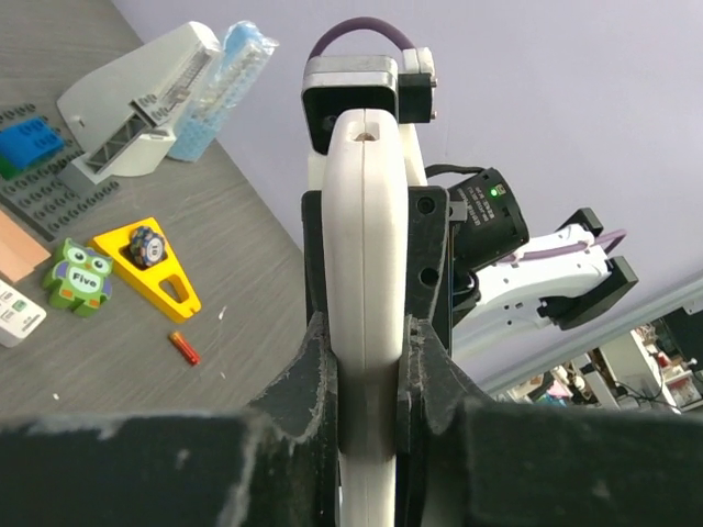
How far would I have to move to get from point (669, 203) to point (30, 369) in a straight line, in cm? About 89.2 centimeters.
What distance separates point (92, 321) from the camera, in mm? 477 millimeters, roughly.
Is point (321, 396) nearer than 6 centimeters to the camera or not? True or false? false
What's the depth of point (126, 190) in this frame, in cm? That's 61.1 centimeters.
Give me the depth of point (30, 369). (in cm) 40.8 centimeters, roughly.
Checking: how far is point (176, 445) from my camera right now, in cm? The depth is 3.3 centimeters.
